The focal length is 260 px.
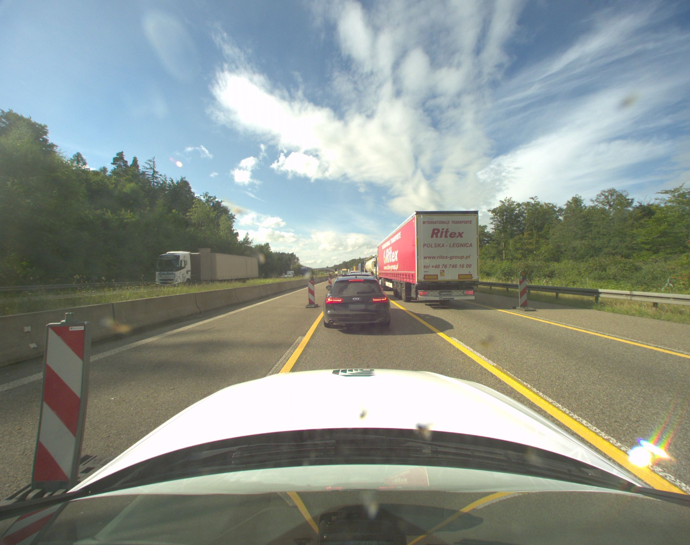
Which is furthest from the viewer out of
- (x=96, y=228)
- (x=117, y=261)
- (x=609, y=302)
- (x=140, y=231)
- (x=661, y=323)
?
(x=140, y=231)

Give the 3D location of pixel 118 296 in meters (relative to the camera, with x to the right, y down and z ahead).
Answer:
(-6.78, 0.74, 7.56)

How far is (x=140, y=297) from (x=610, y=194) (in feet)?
346

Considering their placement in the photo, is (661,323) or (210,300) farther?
(210,300)

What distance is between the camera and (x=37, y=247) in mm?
21444

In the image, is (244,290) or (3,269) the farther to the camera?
(3,269)

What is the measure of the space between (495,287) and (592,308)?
33.8 feet

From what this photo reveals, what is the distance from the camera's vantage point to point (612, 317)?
8002 millimetres

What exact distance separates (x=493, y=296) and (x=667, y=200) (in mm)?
34311

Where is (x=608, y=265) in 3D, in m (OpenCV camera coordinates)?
(20.43, -0.39, 20.41)

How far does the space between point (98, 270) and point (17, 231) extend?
7949 millimetres

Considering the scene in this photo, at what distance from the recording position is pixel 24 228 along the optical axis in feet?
68.9

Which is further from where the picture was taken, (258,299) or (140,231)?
(140,231)

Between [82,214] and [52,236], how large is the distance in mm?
5427

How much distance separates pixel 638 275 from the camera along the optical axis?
17.2 metres

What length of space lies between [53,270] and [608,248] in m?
80.3

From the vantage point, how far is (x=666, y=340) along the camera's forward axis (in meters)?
5.38

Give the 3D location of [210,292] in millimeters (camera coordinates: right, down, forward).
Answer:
(-6119, 932, 11376)

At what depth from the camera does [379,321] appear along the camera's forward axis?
6451 mm

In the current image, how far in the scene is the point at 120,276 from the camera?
31.9 m

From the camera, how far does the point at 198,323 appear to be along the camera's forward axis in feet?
26.3

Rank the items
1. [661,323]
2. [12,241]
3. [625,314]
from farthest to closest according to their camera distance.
[12,241] → [625,314] → [661,323]

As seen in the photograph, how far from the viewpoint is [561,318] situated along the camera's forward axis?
8090 millimetres
